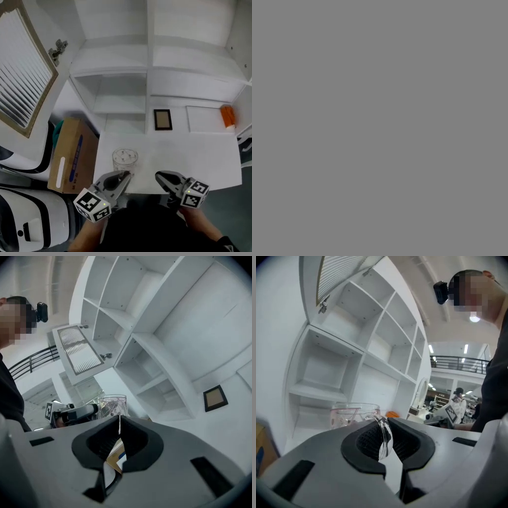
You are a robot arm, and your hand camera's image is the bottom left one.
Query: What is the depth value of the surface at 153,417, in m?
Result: Somewhere near 0.488 m.
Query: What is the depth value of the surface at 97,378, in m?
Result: Somewhere near 1.632 m.
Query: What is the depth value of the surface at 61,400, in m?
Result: Somewhere near 1.311 m.
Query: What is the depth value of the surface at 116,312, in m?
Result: Somewhere near 0.365 m.
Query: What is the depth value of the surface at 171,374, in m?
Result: Somewhere near 0.296 m.
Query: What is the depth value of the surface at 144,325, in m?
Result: Somewhere near 0.312 m.
